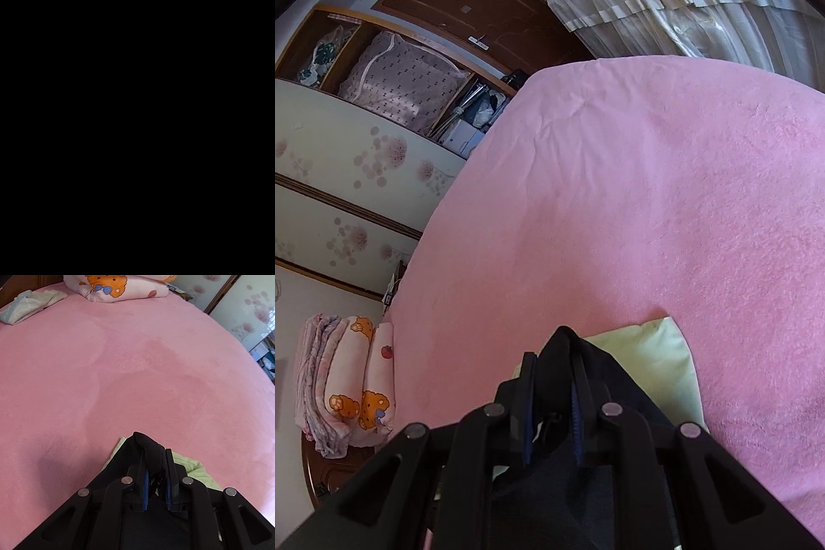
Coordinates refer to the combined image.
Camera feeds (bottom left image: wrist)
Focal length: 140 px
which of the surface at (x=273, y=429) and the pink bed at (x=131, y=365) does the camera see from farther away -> The surface at (x=273, y=429) lies farther out.
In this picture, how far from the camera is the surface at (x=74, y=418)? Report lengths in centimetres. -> The surface at (x=74, y=418) sits about 28.4 cm away.
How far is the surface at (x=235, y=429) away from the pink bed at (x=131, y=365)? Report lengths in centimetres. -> approx 40.4 cm
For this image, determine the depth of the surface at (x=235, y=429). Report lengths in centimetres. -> The surface at (x=235, y=429) sits about 39.9 cm away.
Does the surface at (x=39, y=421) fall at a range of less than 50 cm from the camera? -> yes
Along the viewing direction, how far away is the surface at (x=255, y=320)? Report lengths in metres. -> 0.929 m.
